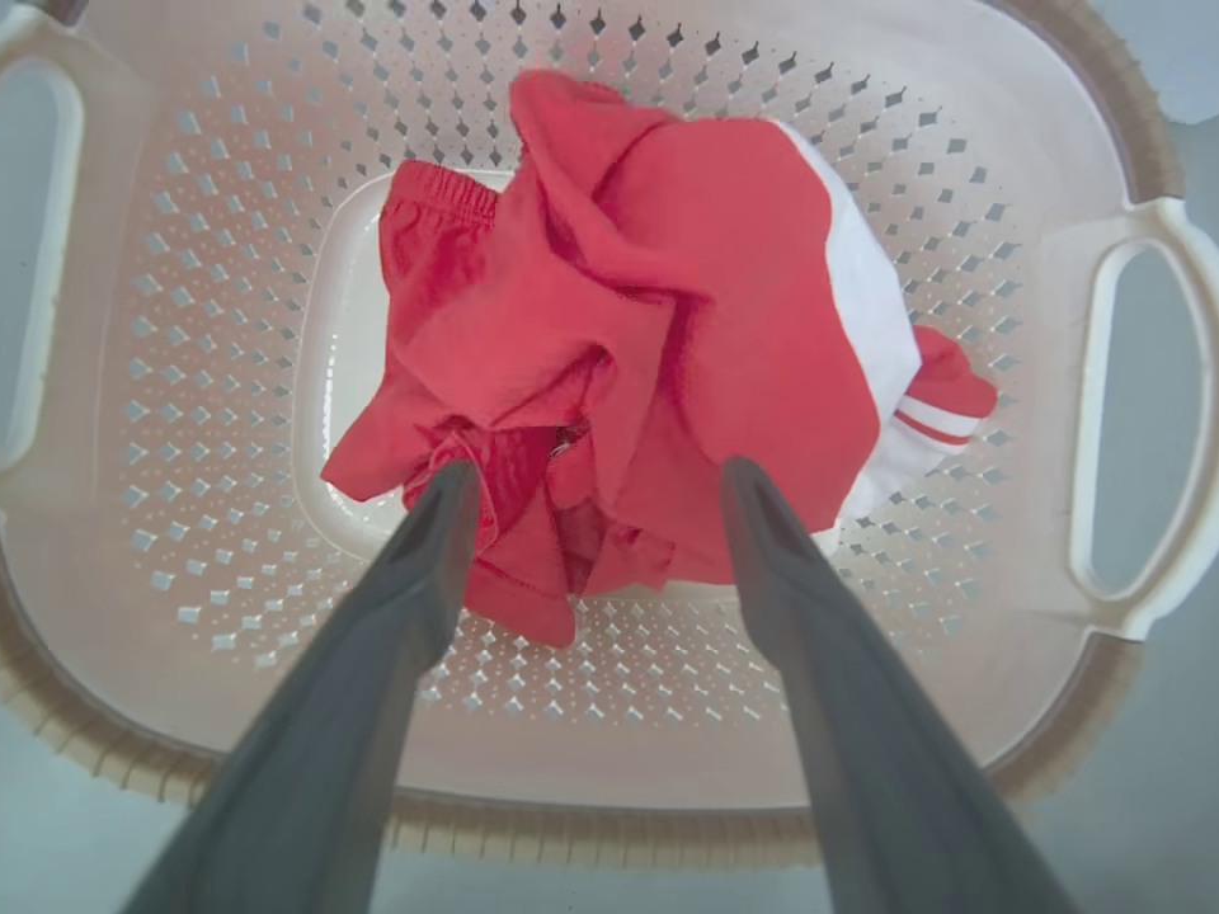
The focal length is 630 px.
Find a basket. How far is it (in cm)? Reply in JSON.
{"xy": [151, 547], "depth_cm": 17.8}
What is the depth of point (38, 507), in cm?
14.8
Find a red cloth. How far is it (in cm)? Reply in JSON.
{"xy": [620, 351], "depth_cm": 15.3}
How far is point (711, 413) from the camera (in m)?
0.178
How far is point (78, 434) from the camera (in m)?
0.162
